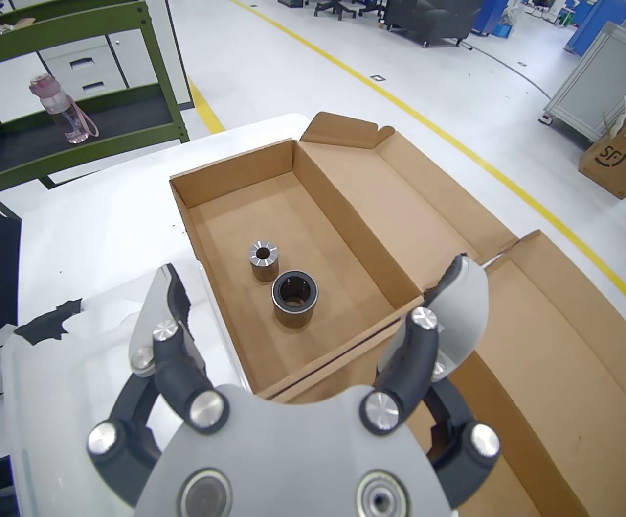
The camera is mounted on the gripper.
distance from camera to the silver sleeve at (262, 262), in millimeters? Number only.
290

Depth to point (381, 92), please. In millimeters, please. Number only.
1812

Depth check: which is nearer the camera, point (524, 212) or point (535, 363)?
point (535, 363)

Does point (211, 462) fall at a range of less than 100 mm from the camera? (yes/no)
Yes.

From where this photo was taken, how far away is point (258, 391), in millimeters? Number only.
258

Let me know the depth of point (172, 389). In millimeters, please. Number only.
67

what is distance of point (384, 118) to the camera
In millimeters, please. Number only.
1608

